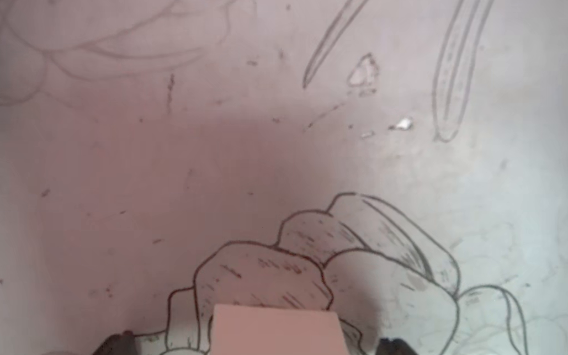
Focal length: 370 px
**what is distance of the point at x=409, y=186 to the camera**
The depth is 0.088 m.

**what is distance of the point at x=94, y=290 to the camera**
The depth is 0.092 m.

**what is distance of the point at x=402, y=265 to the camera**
The depth is 0.097 m.

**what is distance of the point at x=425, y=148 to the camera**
The depth is 0.085 m.

